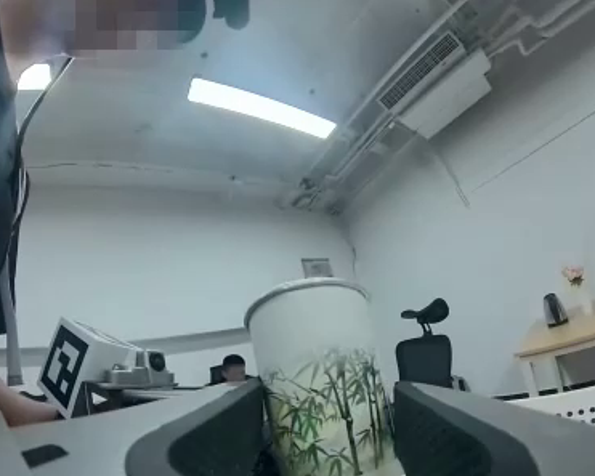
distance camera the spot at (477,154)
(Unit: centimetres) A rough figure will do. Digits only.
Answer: 209
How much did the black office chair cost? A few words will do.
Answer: Can't tell from the photo.
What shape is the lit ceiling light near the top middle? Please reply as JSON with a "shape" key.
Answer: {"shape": "long rectangle"}
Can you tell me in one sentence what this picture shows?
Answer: A gripper's dark jaws are around a paper cup decorated with bamboo, in a white-walled office with an office chair, a person in the background and a long ceiling light.
